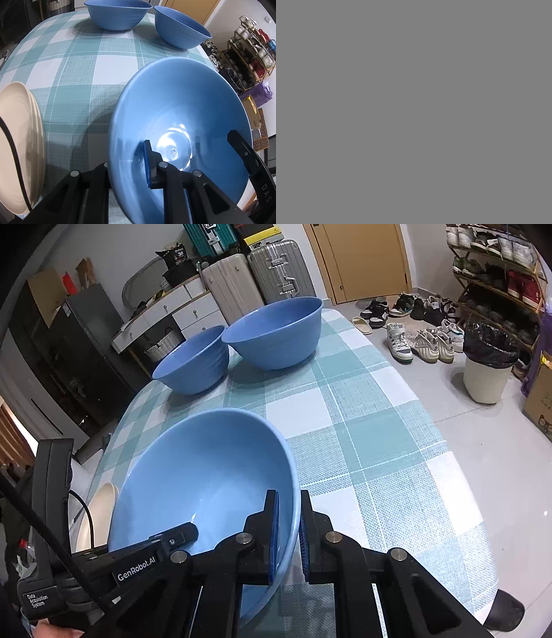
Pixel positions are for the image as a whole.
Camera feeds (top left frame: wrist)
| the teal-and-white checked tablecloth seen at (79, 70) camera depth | 0.162 m |
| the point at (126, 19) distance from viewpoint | 0.179 m |
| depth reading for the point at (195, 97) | 0.131 m |
